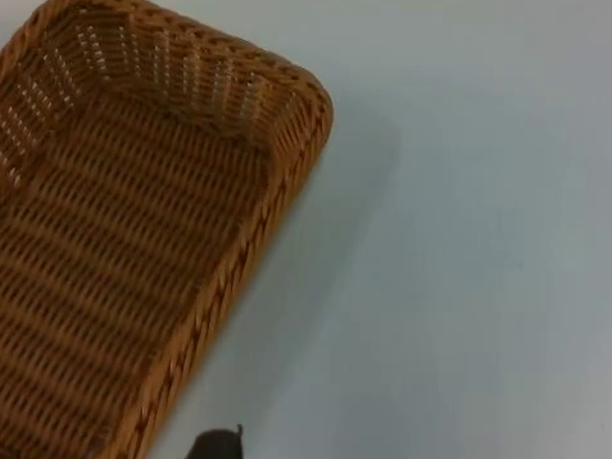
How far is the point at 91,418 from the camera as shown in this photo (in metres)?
0.414

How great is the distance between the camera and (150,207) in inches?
18.82

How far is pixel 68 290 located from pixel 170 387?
11.4 cm

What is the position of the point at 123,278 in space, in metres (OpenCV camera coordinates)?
(-0.107, 0.029, 0.454)

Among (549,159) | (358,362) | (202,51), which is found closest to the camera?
(358,362)

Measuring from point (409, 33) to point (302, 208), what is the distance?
0.164 metres

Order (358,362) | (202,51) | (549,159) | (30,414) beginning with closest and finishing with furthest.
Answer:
(30,414), (358,362), (202,51), (549,159)

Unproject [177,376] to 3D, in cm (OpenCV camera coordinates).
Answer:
(-6.2, 7.1, 37.5)

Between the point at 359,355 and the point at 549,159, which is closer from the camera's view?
the point at 359,355

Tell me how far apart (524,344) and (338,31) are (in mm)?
257

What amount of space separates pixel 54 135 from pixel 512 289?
0.299 meters

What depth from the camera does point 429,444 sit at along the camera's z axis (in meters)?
0.425

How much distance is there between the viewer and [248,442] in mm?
420

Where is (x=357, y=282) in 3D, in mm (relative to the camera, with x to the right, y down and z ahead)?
(31, 32, 470)

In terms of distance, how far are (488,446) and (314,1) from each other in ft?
1.102

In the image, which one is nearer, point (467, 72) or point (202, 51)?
point (202, 51)

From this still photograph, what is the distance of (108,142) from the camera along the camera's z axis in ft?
1.636

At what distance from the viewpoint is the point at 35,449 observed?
0.404 metres

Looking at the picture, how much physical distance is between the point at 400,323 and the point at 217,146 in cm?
16.2

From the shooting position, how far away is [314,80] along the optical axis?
0.459 metres

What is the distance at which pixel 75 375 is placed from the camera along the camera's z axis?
425 millimetres

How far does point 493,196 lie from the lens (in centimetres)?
50.4

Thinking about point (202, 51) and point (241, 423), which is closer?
point (241, 423)
